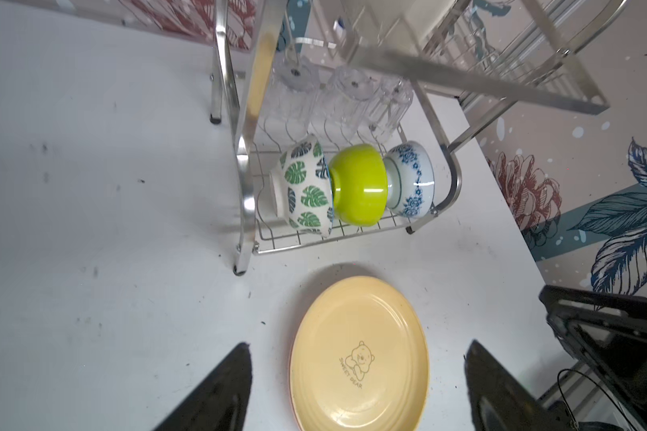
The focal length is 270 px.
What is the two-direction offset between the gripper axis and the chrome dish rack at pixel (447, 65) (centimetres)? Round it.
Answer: In the gripper frame, pointing the fingers straight at the chrome dish rack at pixel (447, 65) calls for a shift of 5 cm to the right and 8 cm up.
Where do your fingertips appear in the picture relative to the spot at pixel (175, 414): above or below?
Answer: In the picture, the fingertips are above the spot at pixel (175, 414).
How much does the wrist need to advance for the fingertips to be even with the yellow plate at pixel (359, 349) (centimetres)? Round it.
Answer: About 18 cm along the axis.
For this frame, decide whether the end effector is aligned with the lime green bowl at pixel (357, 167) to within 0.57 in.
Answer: No
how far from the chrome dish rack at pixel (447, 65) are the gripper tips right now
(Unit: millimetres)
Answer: The fingertips are 127 mm from the chrome dish rack at pixel (447, 65).
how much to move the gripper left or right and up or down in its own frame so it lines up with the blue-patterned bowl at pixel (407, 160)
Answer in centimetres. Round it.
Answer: The sideways and vertical offset from the gripper's axis to the blue-patterned bowl at pixel (407, 160) is 8 cm to the right and 4 cm down.
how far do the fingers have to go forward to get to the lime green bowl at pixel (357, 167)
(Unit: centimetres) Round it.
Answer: That'd be 26 cm.
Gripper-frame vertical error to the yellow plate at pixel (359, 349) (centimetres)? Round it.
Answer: The gripper's vertical error to the yellow plate at pixel (359, 349), expressed in its own frame, is 24 cm down.
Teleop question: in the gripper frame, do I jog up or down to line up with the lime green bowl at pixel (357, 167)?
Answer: To aim directly at the lime green bowl at pixel (357, 167), the end effector must shift, in its own frame, down.
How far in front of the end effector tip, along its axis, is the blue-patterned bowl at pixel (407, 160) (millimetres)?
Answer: About 306 mm along the axis.
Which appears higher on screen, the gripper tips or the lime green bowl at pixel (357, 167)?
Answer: In the photo, the lime green bowl at pixel (357, 167) appears higher than the gripper tips.
